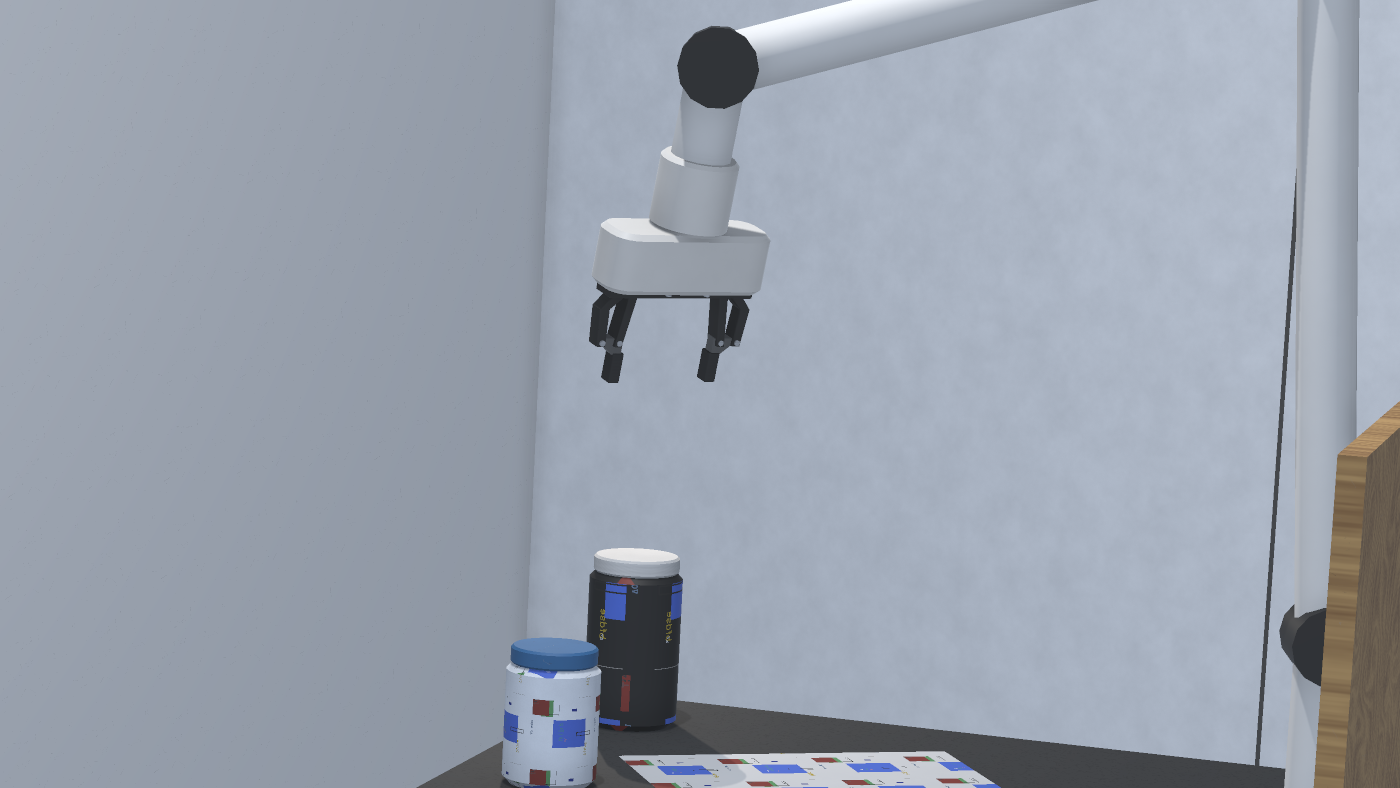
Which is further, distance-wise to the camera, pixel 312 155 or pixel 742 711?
pixel 312 155

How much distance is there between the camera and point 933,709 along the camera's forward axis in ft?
19.592

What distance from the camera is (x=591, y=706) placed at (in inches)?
118.69

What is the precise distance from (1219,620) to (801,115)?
1.117 m

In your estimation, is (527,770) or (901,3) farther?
(527,770)

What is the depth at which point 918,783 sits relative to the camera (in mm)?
3108

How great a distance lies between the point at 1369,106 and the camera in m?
5.395

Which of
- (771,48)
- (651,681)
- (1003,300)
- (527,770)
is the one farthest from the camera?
(1003,300)

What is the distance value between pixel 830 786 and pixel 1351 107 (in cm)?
72.7

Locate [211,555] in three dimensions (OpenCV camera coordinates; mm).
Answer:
(-786, 260, 5931)

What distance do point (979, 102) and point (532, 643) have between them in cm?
294.5

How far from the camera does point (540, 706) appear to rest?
299.7 cm

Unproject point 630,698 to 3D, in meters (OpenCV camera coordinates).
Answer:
(-0.061, 0.268, 3.247)

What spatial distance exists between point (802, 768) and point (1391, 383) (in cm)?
246.2

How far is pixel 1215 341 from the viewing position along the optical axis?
5.588 m

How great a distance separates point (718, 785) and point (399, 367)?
10.552 ft

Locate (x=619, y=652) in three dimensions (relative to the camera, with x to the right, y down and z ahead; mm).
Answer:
(-71, 227, 3244)

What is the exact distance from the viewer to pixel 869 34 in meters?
2.743

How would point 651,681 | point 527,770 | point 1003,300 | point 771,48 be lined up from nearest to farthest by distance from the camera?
point 771,48, point 527,770, point 651,681, point 1003,300

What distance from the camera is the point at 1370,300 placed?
5413 mm

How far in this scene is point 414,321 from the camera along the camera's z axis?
622.9cm

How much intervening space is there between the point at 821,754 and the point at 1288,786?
49.0 centimetres
